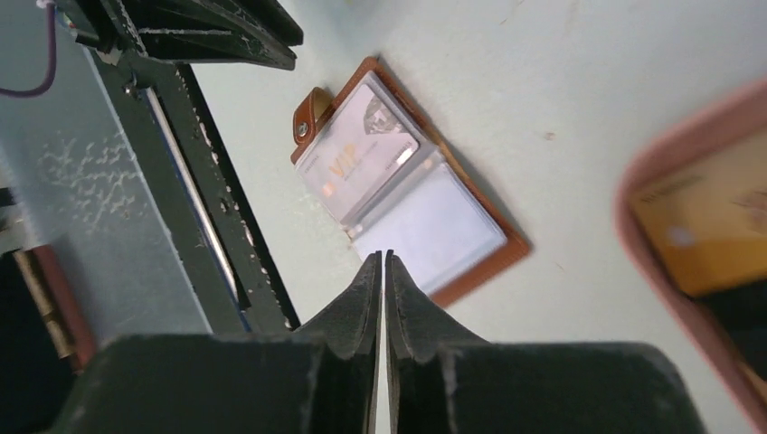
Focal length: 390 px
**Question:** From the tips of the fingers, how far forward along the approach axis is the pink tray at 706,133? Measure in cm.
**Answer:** 5.2 cm

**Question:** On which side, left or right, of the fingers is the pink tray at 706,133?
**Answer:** right

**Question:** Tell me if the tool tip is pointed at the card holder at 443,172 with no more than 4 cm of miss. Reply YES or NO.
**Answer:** NO

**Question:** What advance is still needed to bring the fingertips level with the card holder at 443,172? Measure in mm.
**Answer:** 87 mm

